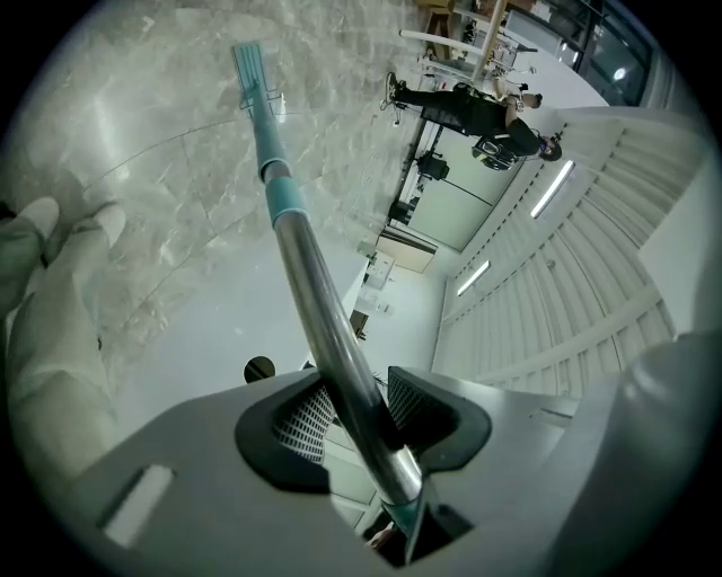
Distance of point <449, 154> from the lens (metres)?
approximately 3.27 m
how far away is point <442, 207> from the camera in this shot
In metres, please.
approximately 4.36 m
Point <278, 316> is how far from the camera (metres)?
approximately 0.61 m
